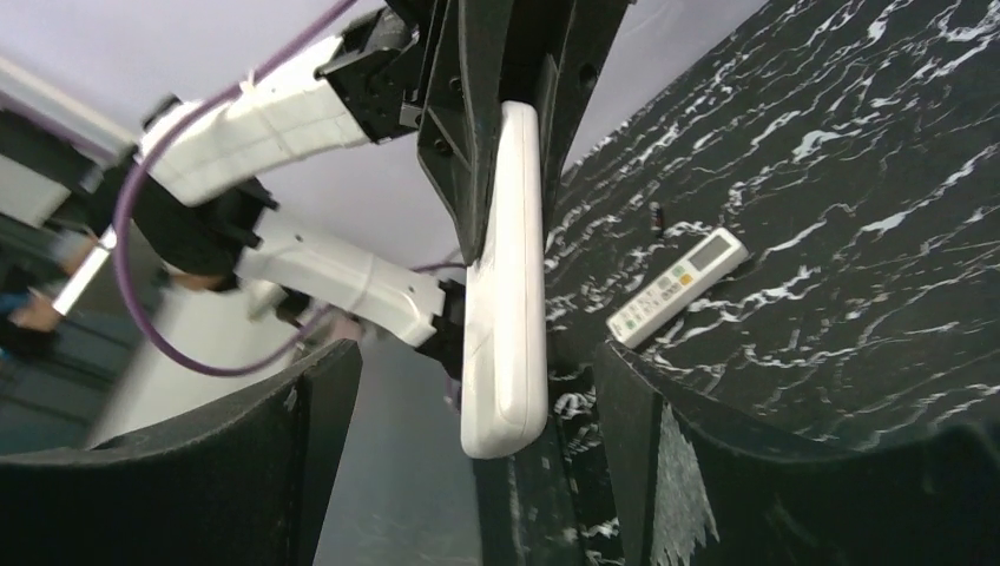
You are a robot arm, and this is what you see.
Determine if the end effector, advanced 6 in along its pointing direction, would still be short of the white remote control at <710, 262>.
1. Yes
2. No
1.

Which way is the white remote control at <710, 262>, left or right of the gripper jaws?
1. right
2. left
1.

